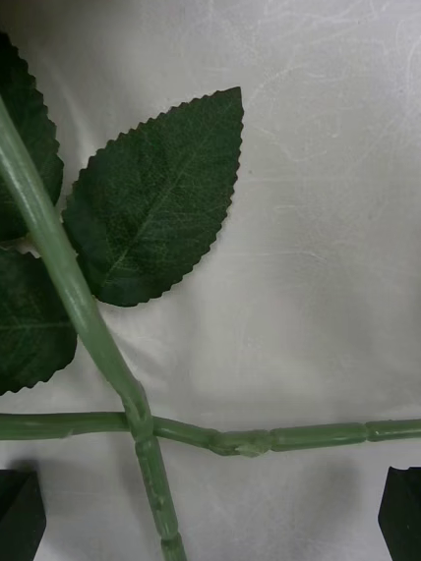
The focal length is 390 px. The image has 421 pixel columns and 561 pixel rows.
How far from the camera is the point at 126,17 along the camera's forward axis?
0.289 feet

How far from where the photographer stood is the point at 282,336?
10.5 centimetres

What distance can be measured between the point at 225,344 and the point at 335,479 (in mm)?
56

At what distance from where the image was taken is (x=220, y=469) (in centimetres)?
10.8

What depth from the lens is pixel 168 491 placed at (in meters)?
0.105

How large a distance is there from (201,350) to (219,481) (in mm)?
40

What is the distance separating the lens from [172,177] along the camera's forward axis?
0.291 feet

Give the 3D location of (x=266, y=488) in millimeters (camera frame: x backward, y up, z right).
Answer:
(-112, -61, 16)

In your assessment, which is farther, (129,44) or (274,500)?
(274,500)

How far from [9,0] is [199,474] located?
0.410ft

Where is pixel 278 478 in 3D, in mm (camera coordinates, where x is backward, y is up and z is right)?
(-112, -59, 20)

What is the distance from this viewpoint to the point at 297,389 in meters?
0.108

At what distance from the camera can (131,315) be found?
0.322 feet

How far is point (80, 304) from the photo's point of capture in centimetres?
7.3

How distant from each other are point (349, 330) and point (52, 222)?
0.268 feet

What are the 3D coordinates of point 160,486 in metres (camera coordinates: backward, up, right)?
(-0.103, -0.056, -0.013)

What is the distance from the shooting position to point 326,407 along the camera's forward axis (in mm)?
110

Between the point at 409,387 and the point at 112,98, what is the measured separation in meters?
0.114

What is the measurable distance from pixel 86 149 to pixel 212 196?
3.2cm

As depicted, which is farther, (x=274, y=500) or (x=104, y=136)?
(x=274, y=500)
